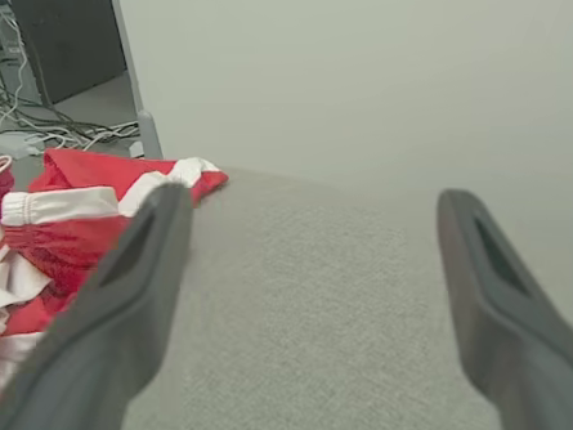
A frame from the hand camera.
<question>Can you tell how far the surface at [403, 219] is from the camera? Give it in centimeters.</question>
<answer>49.0 centimeters</answer>
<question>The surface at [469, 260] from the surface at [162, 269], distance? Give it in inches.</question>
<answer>1.7 inches</answer>
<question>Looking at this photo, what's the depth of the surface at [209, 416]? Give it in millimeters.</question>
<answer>313 millimeters</answer>
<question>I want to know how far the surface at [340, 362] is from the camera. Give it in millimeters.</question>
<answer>332 millimeters</answer>
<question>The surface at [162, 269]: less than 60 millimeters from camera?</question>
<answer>no</answer>
